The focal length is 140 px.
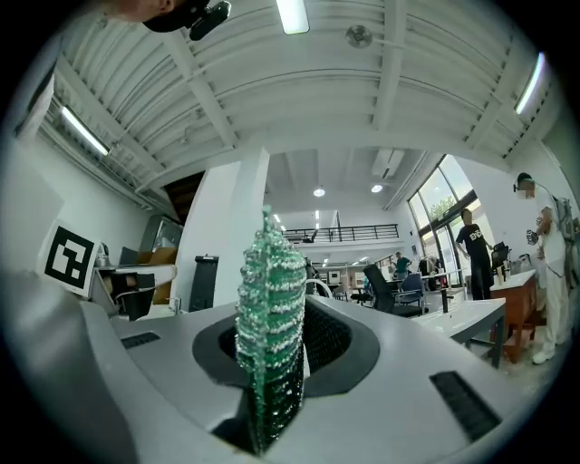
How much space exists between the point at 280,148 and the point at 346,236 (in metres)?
5.00

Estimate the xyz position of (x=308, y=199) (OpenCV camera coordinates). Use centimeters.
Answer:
(81.4, -132.3, 582.3)

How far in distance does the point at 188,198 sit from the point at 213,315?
3.17 m

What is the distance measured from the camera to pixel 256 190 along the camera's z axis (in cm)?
120.9

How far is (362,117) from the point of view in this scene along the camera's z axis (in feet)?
4.13

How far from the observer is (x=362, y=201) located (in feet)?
17.93

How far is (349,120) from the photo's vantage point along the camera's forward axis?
133.8cm

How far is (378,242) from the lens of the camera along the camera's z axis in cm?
513.5

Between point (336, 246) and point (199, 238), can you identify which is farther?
point (336, 246)

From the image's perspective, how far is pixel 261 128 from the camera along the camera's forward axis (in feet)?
4.95

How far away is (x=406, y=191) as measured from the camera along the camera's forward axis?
4.35 meters

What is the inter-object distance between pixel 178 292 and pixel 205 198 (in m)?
1.24

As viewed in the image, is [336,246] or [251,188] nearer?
[251,188]

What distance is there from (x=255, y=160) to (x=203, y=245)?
116.2 centimetres

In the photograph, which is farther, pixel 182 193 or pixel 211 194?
pixel 182 193

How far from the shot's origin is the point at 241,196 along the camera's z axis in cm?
116.1

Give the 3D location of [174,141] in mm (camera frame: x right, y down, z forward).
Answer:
(-1758, -1351, 1498)
